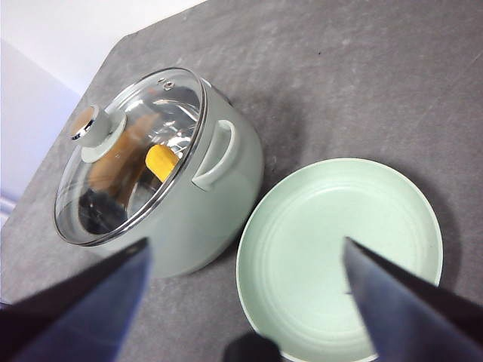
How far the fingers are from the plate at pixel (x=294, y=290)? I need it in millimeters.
46 mm
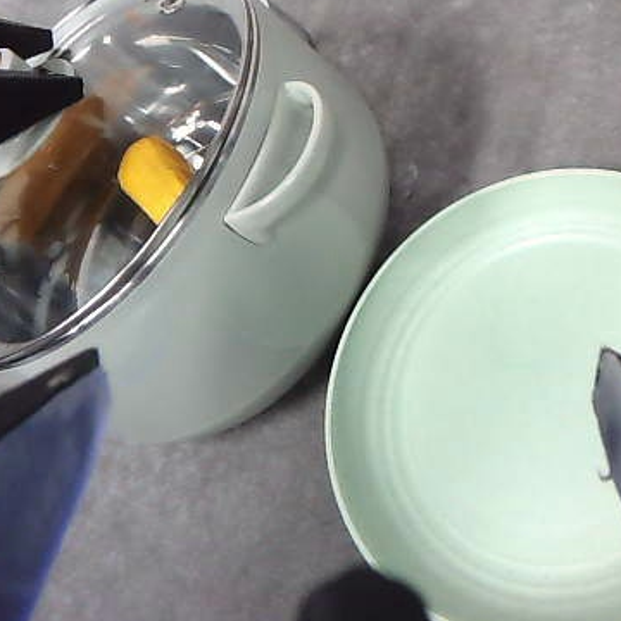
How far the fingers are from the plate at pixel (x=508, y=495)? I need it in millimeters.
53 mm
